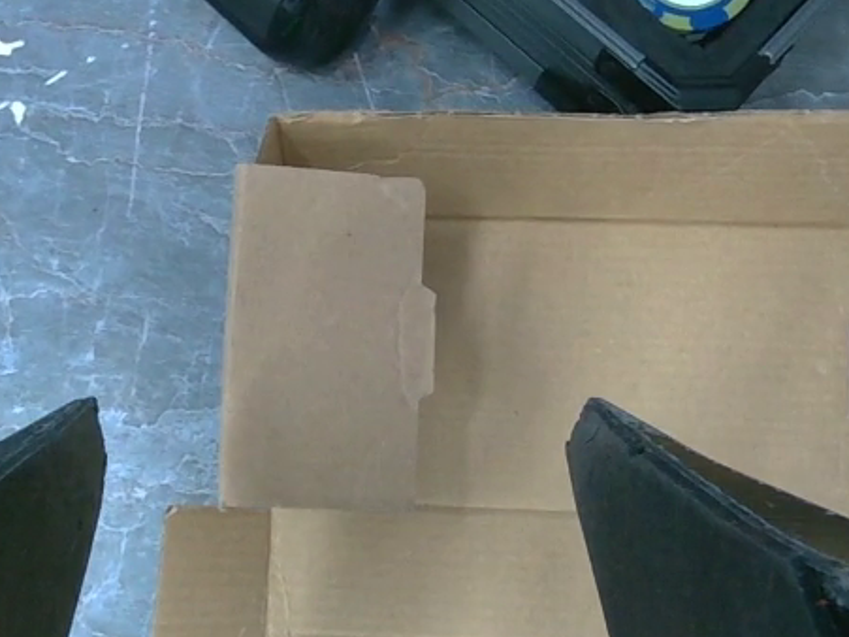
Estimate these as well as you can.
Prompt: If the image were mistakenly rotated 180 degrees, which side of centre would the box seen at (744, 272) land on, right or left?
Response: left

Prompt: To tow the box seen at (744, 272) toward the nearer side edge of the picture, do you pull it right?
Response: yes

